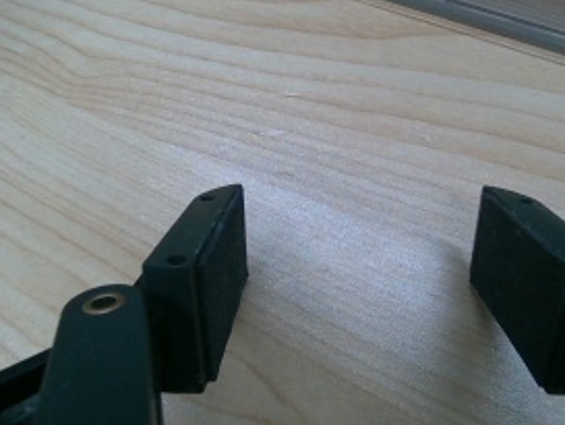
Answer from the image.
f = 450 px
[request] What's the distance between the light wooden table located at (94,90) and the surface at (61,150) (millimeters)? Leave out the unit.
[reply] 23
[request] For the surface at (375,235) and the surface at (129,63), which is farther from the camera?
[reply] surface at (129,63)
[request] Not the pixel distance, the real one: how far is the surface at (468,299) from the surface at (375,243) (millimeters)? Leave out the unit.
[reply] 26
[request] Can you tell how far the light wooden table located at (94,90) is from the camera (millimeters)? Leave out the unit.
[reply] 144
